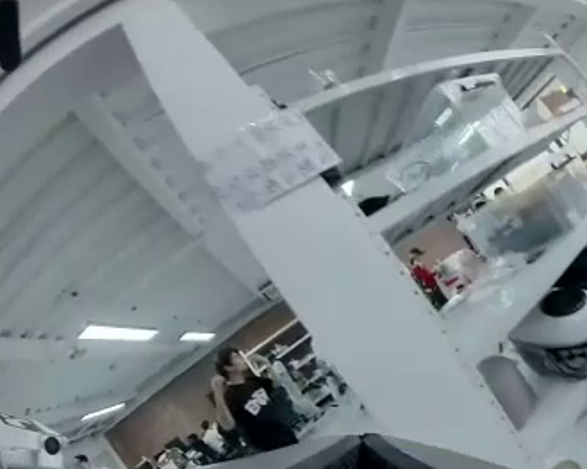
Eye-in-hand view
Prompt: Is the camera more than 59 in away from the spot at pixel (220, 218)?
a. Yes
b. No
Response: a

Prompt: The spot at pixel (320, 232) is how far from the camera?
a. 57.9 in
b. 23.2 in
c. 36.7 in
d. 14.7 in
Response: b

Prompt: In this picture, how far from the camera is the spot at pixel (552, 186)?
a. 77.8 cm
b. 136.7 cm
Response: a

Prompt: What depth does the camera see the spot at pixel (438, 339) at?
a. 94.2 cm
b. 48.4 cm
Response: b

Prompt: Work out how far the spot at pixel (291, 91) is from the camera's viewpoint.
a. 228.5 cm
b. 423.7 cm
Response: a

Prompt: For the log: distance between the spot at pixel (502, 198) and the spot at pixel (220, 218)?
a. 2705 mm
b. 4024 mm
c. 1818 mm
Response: a

